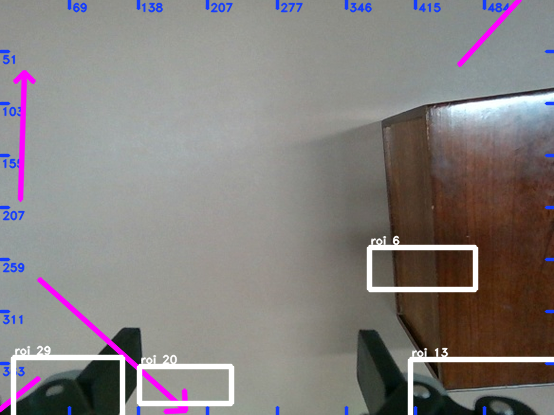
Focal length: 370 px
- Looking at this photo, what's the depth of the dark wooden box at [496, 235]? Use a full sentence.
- From the viewpoint of this photo, the dark wooden box at [496, 235] is 16.4 inches away.
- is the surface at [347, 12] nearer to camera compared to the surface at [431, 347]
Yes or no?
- no
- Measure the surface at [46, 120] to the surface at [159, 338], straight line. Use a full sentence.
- The segment joining the surface at [46, 120] and the surface at [159, 338] has a length of 17.5 inches.
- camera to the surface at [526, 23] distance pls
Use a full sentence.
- The picture puts the surface at [526, 23] at a depth of 22.7 inches.
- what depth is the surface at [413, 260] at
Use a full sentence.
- From the viewpoint of this photo, the surface at [413, 260] is 20.2 inches away.
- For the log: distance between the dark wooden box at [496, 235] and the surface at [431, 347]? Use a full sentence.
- Taking depth into account, the dark wooden box at [496, 235] and the surface at [431, 347] are 6.6 inches apart.
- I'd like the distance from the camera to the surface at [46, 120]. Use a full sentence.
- The surface at [46, 120] has a depth from the camera of 25.1 inches.
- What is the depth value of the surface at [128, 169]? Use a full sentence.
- The surface at [128, 169] is at a depth of 25.3 inches.
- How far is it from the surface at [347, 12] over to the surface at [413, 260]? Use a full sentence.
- Between the surface at [347, 12] and the surface at [413, 260], the distance is 15.8 inches.
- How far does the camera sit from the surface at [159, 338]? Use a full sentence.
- The depth of the surface at [159, 338] is 27.0 inches.
